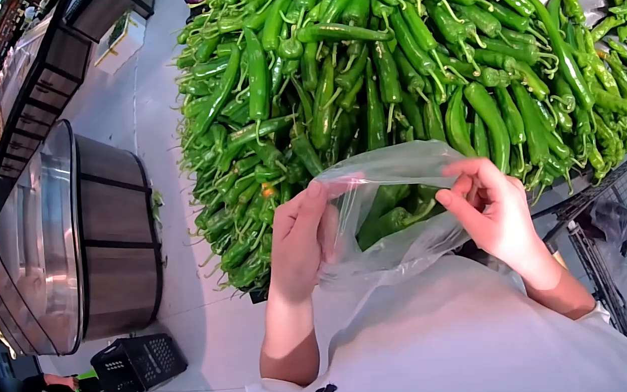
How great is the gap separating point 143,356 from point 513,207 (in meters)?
2.133

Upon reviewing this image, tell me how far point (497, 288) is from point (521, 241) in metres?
0.094

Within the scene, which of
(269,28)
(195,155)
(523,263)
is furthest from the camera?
(195,155)

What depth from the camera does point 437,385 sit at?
215mm

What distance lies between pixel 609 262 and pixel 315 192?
1.047 meters

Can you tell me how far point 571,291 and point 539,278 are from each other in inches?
4.06

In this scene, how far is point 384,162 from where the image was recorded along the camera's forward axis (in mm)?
308

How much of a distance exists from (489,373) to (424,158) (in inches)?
9.42

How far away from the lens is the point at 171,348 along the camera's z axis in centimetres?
181.2

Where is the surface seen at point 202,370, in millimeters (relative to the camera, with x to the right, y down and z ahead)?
(-802, 1172, 1766)

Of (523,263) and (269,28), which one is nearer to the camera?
(523,263)

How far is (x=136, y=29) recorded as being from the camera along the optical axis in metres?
2.622

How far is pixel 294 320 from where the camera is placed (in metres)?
0.326

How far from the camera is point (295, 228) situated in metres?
0.281

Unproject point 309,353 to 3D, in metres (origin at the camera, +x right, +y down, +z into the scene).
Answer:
(-0.012, 0.215, 0.387)

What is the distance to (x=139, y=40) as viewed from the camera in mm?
2632

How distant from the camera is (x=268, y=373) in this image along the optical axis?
15.03 inches

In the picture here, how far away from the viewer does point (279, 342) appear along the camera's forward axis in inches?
13.64

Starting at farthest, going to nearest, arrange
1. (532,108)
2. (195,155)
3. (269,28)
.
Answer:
(195,155), (269,28), (532,108)

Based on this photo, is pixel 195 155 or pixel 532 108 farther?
pixel 195 155

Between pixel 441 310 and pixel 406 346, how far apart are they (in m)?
0.070

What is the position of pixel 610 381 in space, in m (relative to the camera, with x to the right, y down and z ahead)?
(0.232, 0.161, 0.126)

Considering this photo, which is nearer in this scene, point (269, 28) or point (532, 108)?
point (532, 108)
